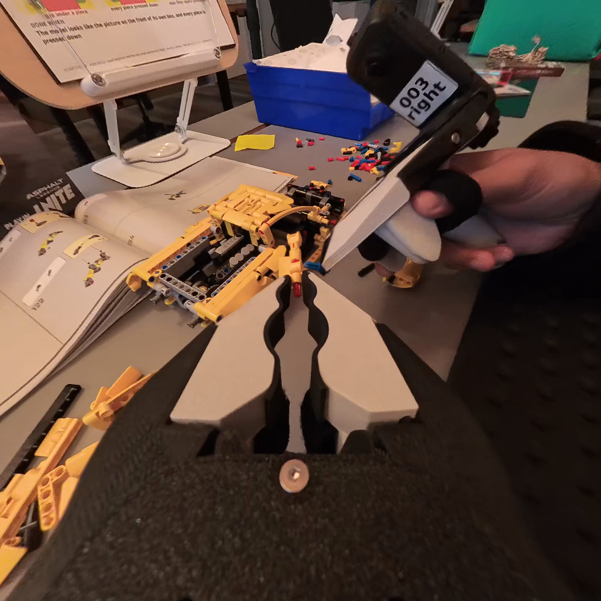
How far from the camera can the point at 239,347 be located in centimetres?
8.5

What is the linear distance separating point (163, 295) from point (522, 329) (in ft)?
0.977

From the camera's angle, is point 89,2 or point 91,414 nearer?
point 91,414

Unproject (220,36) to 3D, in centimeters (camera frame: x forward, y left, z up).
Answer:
(40.6, 12.9, 42.5)

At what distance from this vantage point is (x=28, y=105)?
8.497ft

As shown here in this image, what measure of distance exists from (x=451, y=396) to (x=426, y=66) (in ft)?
0.706

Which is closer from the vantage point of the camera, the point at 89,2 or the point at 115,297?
the point at 115,297

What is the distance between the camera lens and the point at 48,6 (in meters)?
0.275

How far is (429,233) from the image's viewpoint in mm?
157

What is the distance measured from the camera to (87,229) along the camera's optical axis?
285mm

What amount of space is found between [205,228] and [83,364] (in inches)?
6.33

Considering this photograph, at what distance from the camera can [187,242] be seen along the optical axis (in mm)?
242

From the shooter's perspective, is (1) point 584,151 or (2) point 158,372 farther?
(1) point 584,151

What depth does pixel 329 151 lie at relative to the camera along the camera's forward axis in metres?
0.472

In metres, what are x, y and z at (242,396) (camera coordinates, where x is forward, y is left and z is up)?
(0.069, 0.016, -0.026)

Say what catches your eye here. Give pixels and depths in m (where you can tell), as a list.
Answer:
- blue pin (313, 266)
- open instruction booklet (81, 260): 0.251 m
- black beam (42, 426): 0.179 m
- half-built yellow Lego car (234, 240): 0.239 m
- small yellow connector (294, 257): 0.156 m
- blue bin (312, 94): 0.481 m

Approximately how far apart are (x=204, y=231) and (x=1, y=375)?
0.205 m

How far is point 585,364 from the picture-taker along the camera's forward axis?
0.177 meters
